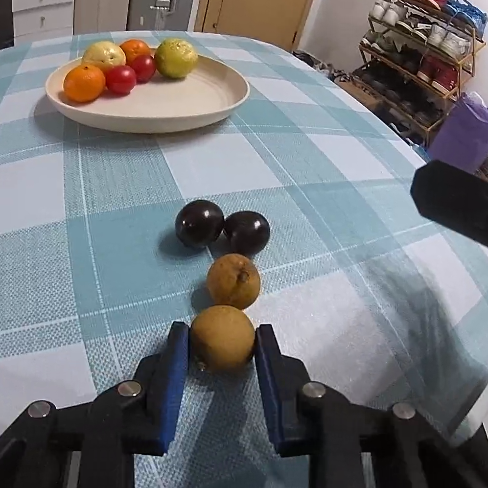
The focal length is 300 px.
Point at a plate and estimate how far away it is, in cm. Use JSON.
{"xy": [163, 104], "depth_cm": 28.8}
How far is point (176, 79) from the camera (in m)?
0.335
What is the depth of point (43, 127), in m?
0.238
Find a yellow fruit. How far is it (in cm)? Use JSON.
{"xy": [234, 277], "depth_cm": 14.1}
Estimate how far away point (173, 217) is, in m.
0.201
